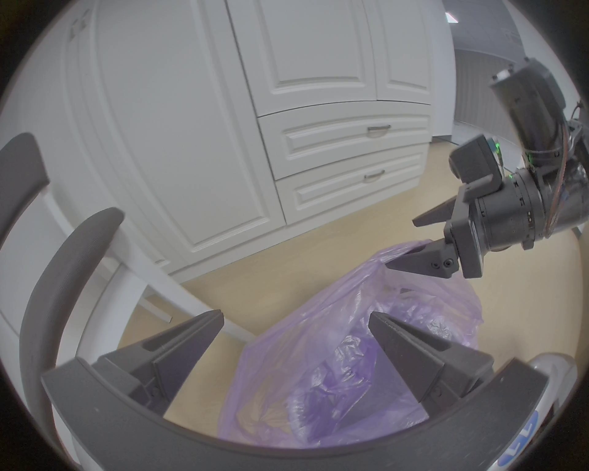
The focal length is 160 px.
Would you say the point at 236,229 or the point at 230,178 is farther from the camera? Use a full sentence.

Of the pair the point at 236,229 and the point at 230,178, the one farther out is the point at 236,229.

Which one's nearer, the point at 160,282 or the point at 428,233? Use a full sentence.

Comparing the point at 160,282 with the point at 428,233, the nearer to the camera is the point at 160,282.

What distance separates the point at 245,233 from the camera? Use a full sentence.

In this image, the depth of the point at 245,233 is roughly 53.6cm.

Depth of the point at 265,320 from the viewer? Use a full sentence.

The distance between the lens and the point at 265,320 is 42.7cm.

